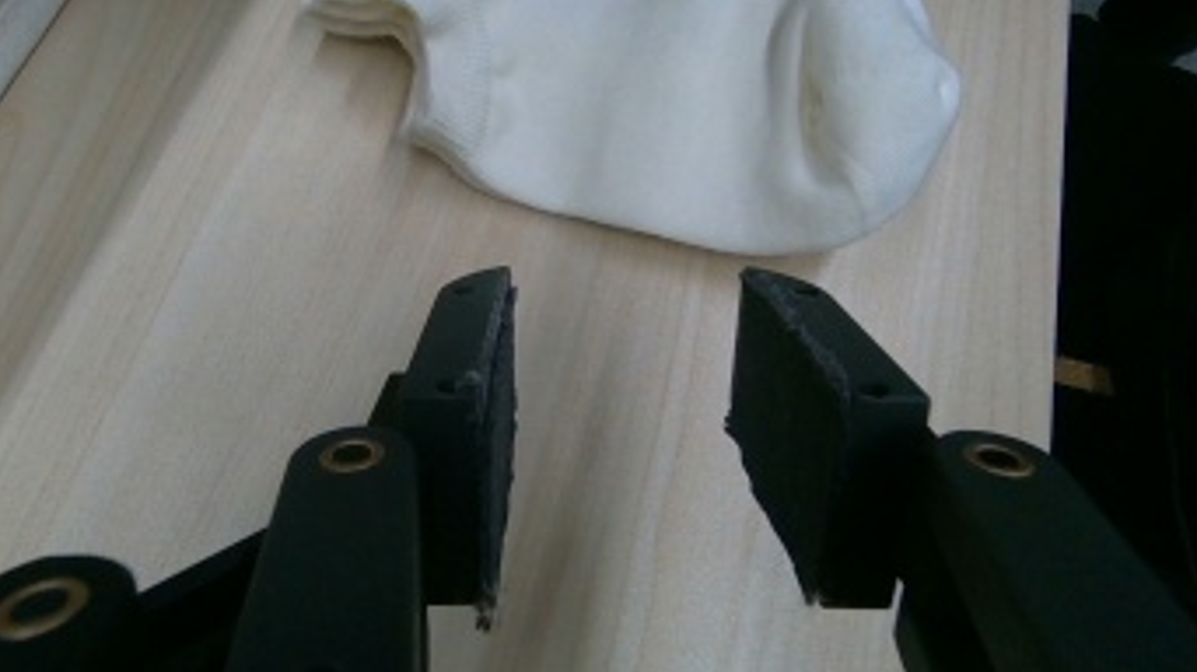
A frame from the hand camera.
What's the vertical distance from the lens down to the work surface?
15.5 cm
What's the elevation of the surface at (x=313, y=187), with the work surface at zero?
0.0 cm
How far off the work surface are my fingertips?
4.7 cm
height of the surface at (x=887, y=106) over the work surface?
2.1 cm
